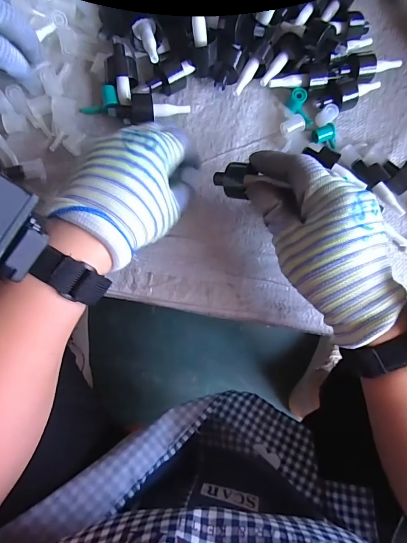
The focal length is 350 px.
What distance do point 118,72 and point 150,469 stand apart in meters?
0.374

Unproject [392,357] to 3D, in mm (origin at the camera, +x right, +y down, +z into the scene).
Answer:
(133, 60, 245)

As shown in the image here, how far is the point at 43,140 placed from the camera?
13.17 inches

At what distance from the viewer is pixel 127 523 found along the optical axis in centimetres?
21.2

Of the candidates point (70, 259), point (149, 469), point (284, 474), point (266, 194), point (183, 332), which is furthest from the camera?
point (183, 332)

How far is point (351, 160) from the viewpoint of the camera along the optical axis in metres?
0.359

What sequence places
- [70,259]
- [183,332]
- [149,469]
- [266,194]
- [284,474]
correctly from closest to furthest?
1. [70,259]
2. [266,194]
3. [149,469]
4. [284,474]
5. [183,332]

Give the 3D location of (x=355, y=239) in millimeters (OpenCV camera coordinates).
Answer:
(103, -22, 236)

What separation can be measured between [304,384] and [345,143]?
517 millimetres

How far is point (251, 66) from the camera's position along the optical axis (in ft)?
1.142

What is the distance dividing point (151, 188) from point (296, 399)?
0.622 m

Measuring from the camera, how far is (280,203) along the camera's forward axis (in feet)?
0.893

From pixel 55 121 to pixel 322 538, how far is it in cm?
38.9

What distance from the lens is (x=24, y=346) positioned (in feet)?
0.766

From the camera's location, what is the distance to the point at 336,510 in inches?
13.42

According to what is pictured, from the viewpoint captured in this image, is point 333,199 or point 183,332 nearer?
point 333,199

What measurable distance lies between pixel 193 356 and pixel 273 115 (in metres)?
0.500

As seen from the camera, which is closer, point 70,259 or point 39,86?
point 70,259

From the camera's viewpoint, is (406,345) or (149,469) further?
(149,469)

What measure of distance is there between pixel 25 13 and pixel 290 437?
496 mm

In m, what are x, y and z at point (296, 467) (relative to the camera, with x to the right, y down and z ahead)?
(0.098, 0.206, 0.367)

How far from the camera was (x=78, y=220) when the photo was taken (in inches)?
9.07

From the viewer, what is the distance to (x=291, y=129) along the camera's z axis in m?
0.355
